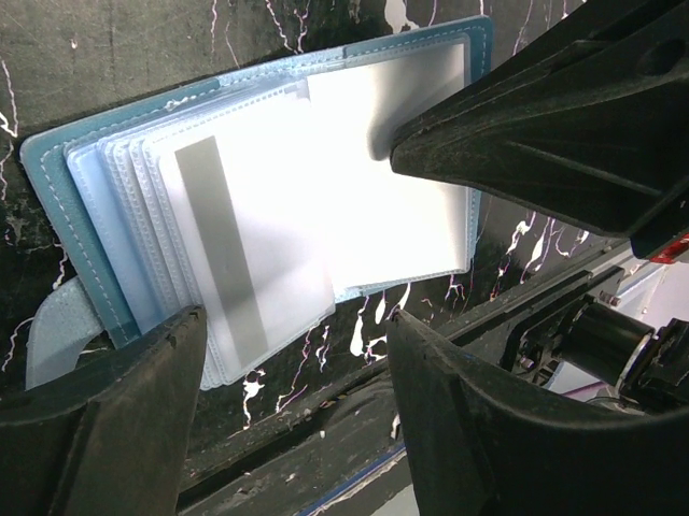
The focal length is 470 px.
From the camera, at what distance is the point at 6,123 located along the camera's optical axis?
104 mm

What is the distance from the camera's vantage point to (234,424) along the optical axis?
0.670 ft

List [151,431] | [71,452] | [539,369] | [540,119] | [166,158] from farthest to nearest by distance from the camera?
[539,369], [540,119], [166,158], [151,431], [71,452]

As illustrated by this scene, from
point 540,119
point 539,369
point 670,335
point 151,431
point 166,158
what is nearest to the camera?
point 151,431

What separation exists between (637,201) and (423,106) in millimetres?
76

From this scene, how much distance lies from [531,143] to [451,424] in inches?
3.76

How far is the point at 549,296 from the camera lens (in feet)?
1.343

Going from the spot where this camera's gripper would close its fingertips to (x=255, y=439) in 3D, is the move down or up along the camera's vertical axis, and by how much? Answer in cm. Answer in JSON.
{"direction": "down", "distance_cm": 7.0}

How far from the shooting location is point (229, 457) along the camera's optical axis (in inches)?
8.57

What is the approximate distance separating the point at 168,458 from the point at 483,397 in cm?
7.4

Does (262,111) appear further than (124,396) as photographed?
Yes

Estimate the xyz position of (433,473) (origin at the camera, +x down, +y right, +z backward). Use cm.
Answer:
(4.6, 1.9, -10.1)

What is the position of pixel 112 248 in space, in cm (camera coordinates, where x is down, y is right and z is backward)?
(-0.3, -6.5, -12.4)

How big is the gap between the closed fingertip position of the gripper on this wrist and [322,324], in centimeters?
7.1

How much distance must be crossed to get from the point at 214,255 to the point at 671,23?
12.9cm

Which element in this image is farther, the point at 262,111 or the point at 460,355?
the point at 262,111

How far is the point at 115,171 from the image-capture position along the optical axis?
0.374 feet

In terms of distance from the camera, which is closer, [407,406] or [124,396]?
[124,396]

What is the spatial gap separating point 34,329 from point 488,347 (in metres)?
0.321

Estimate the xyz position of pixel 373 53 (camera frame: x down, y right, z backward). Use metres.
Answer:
(-0.069, 0.009, -0.158)

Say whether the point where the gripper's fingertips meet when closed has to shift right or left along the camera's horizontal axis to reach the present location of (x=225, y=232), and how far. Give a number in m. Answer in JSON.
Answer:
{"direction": "left", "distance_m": 0.020}

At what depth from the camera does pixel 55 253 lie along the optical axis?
0.406ft

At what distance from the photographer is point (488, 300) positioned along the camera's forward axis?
331 millimetres

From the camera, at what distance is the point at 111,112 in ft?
0.381

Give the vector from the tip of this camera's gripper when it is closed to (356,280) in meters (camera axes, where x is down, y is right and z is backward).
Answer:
(-0.010, 0.021, -0.045)

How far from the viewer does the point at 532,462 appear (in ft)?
0.195

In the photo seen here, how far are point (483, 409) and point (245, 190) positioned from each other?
9.4cm
